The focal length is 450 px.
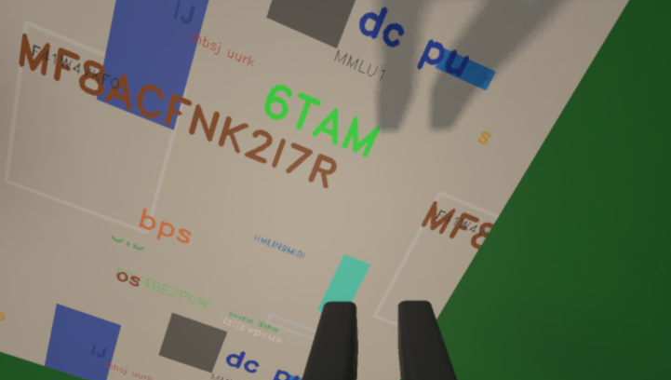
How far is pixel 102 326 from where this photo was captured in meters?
0.218

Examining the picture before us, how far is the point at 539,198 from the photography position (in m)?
0.178

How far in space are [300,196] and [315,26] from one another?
2.57 inches

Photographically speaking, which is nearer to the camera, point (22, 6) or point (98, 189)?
point (22, 6)

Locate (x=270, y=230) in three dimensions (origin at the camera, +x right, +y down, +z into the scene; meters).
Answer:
(-0.027, 0.017, 0.193)

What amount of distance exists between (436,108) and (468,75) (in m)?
0.016

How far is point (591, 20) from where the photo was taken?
153 mm

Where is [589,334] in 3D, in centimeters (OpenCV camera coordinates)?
(11.6, 6.6, 20.1)

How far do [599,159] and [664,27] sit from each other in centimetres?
5.0

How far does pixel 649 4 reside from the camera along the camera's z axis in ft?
0.491

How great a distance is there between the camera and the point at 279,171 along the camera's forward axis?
18.2cm

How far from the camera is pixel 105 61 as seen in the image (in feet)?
0.562

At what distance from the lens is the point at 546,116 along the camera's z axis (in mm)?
166

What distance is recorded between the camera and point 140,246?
0.656 ft

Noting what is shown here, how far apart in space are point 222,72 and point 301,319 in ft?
0.371

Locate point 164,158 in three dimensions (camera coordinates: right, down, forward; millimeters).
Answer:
(-68, -12, 184)

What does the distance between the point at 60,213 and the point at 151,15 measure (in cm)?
9.4

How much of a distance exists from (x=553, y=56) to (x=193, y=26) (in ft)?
0.420

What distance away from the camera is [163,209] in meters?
0.192
